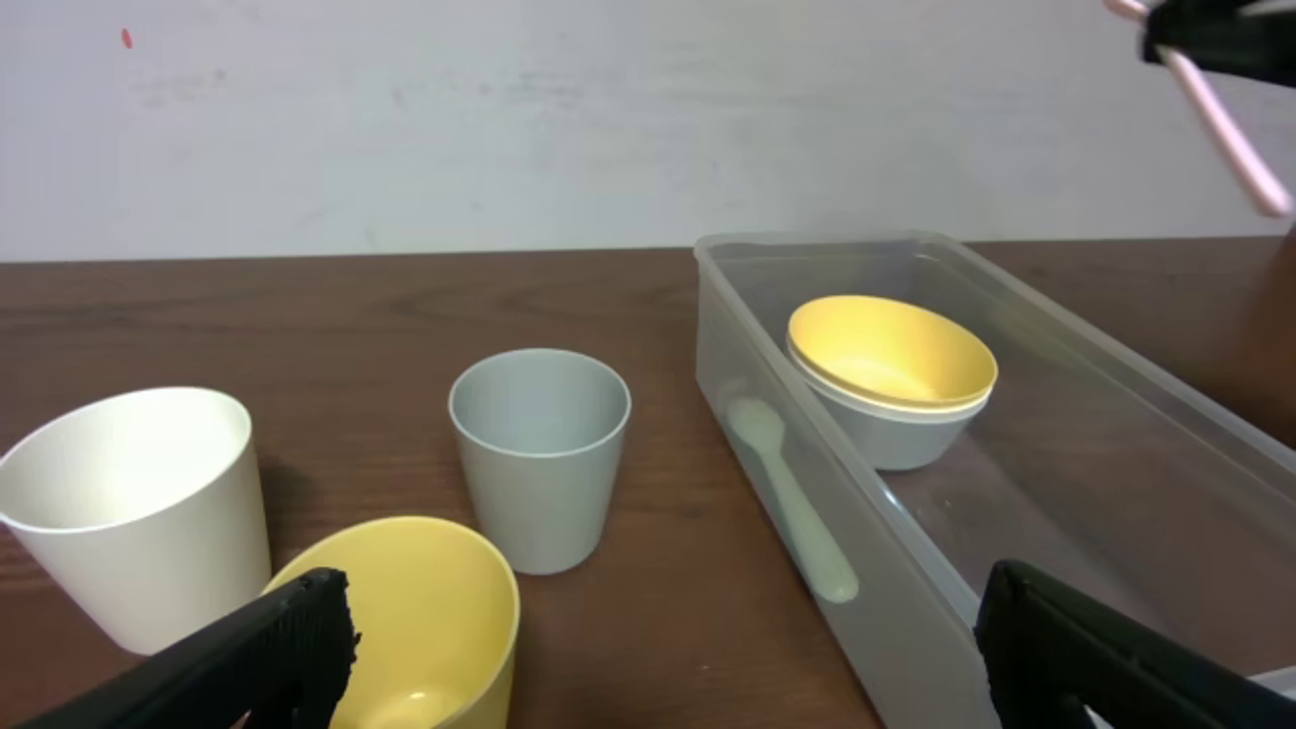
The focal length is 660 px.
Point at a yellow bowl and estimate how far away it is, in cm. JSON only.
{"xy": [883, 347], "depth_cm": 42.0}
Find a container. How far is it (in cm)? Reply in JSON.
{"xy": [1104, 478], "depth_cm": 33.3}
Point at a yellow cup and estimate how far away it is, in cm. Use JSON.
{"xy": [434, 604], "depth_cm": 23.3}
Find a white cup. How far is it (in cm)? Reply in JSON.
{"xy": [150, 555], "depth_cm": 22.1}
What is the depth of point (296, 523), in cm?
32.0
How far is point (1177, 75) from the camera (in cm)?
26.6
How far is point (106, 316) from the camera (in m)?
0.46
